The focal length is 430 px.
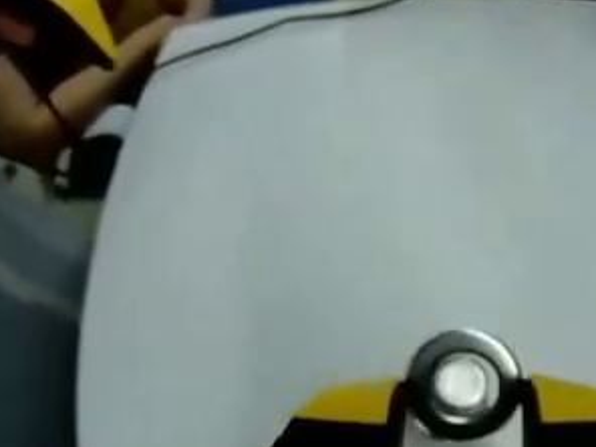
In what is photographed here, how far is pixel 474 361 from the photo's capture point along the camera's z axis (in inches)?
4.74

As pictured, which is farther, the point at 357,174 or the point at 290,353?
the point at 357,174

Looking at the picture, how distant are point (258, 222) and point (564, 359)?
0.593 ft

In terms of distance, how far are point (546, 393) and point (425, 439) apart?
0.10m

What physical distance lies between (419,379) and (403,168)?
153mm

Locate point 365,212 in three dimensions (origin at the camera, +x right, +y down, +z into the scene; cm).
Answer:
(3.8, -0.6, 23.9)

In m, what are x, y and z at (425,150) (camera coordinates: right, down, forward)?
(0.079, -0.046, 0.254)

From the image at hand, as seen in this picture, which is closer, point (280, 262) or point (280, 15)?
point (280, 262)

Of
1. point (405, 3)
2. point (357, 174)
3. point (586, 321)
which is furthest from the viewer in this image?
point (405, 3)

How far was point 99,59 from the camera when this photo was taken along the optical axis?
0.16m

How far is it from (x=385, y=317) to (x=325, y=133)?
130mm

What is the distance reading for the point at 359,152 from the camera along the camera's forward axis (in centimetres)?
26.4

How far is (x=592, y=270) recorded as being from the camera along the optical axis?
0.19 metres

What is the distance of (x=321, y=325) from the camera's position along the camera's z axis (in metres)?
0.21

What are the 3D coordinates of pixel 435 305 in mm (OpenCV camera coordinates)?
(67, 41, 202)

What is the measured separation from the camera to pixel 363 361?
196 millimetres

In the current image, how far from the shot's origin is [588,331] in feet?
0.57

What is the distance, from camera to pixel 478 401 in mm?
117

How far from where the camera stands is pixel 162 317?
0.759 ft

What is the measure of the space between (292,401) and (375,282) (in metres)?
0.07

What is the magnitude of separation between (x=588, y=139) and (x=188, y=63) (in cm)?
33.0

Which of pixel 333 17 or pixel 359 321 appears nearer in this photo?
pixel 359 321

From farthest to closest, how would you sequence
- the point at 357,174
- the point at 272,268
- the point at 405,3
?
the point at 405,3, the point at 357,174, the point at 272,268
